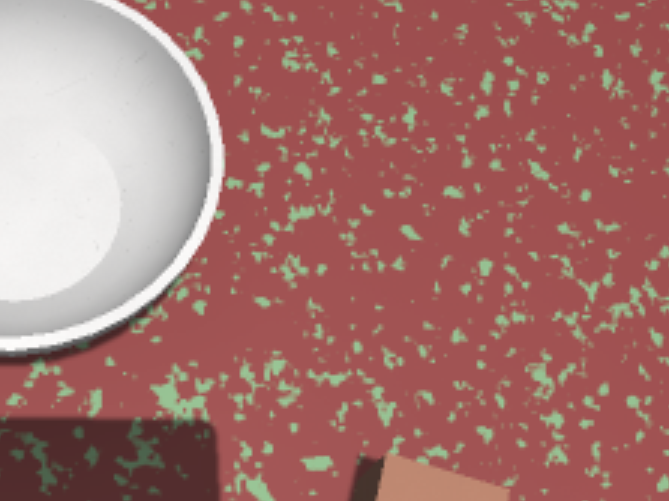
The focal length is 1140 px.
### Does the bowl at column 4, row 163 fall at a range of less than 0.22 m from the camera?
no

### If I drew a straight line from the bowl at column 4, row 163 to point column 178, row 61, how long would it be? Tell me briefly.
Roughly 0.058 m.

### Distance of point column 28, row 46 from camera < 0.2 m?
no

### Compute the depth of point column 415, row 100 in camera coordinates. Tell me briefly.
It's about 0.352 m away.

